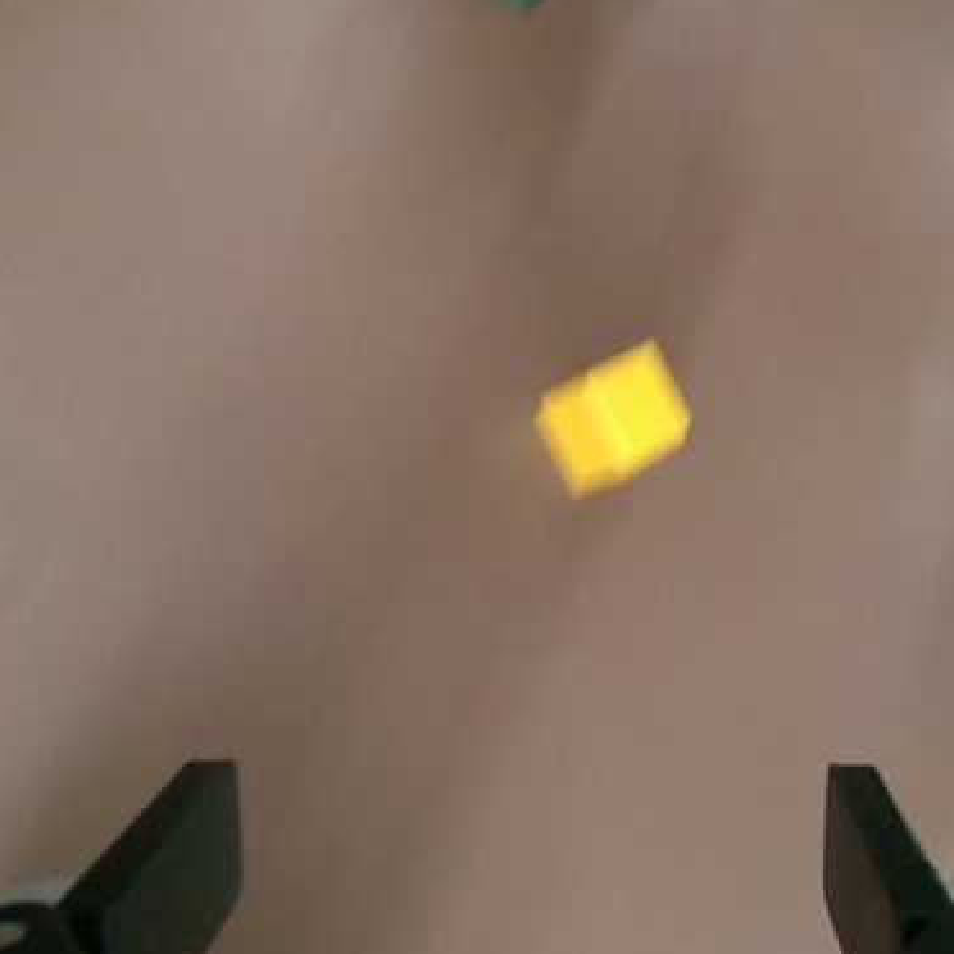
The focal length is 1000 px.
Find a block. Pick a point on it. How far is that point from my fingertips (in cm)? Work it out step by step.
Where the fingertips would meet: pixel (538, 784), depth ≈ 16.4 cm
Block: pixel (611, 421), depth ≈ 49.6 cm
Ahead = object depth - fingertip depth = 49.6 - 16.4 = 33.2 cm
Right of the fingertips ≈ 1.6 cm
Down from the fingertips ≈ -5.6 cm
Distance = √(ahead² + right² + down²) = √(33.2² + 1.6² + (-5.6)²) = 33.7 cm
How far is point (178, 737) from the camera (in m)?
0.397
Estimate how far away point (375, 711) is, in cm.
44.3
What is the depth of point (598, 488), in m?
0.540
